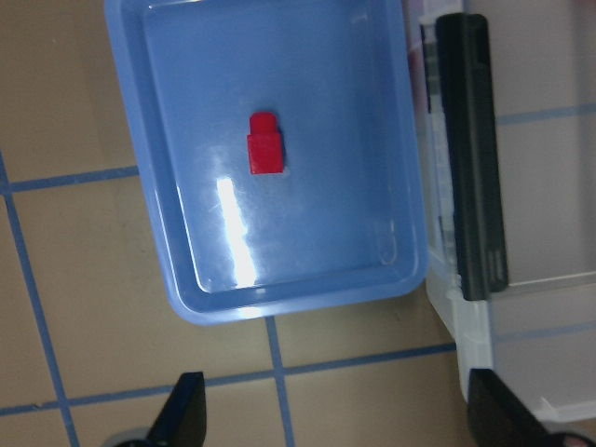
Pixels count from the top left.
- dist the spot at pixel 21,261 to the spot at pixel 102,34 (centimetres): 24.1
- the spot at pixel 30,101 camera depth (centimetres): 41.5
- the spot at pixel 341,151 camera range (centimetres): 43.4
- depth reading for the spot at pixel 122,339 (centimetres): 46.2
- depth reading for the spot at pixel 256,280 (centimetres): 45.3
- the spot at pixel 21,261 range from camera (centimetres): 44.3
